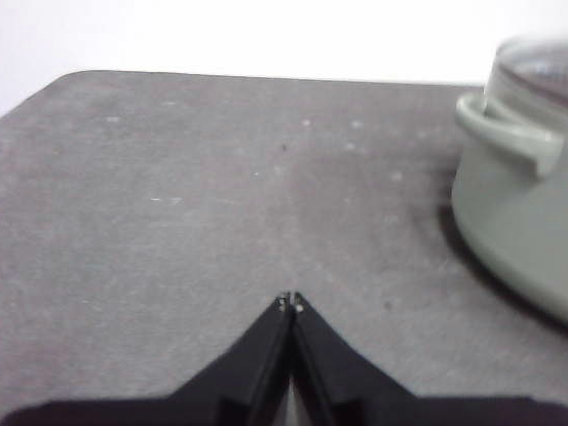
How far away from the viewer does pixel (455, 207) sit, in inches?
I'd say 14.6 in.
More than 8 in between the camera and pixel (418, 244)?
Yes.
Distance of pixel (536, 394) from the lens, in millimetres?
I'd say 254 mm.
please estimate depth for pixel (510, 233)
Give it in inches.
Somewhere near 11.6 in.
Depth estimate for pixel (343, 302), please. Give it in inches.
About 12.3 in from the camera.
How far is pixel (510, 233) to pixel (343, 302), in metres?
Straight line: 0.115 m.
